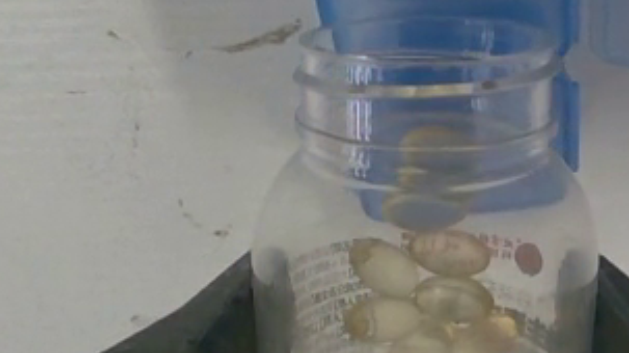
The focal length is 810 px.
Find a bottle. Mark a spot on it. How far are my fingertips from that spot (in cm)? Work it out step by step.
Where the fingertips would meet: at (427, 257), depth ≈ 14.9 cm
Bottle: at (424, 250), depth ≈ 10.4 cm
Ahead = object depth - fingertip depth = 10.4 - 14.9 = -4.5 cm
Right of the fingertips ≈ 0.0 cm
Down from the fingertips ≈ -0.6 cm
Total distance = √(ahead² + right² + down²) = √((-4.5)² + 0.0² + (-0.6)²) = 4.5 cm
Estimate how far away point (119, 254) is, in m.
0.191
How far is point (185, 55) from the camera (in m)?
0.152
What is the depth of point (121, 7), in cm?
14.4
